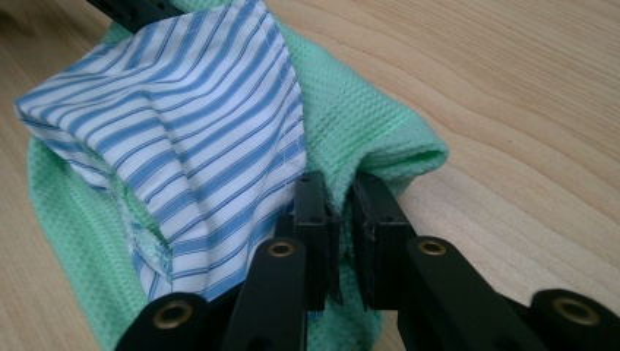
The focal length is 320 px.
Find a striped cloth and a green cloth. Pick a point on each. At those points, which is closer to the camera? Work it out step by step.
Striped cloth: pixel (168, 117), depth ≈ 12.5 cm
Green cloth: pixel (369, 135), depth ≈ 9.4 cm
Depths: 9.4 < 12.5
Closer: green cloth
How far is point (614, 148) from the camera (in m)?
0.129
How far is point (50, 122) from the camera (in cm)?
10.0
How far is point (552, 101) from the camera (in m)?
0.140
